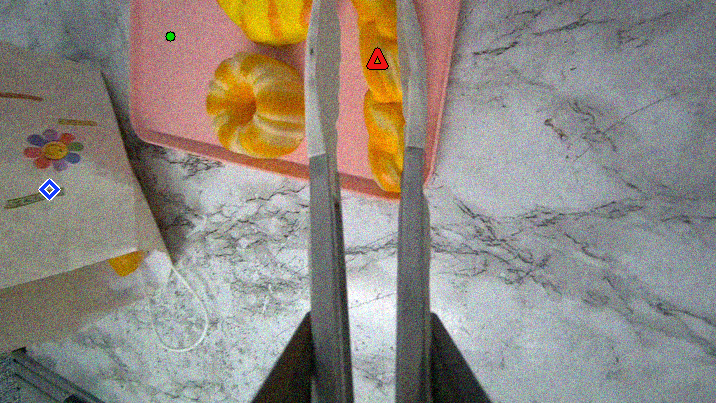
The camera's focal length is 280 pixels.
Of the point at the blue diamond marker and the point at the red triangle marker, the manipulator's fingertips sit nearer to the point at the red triangle marker.
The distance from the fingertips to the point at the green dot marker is thirty-nine centimetres.
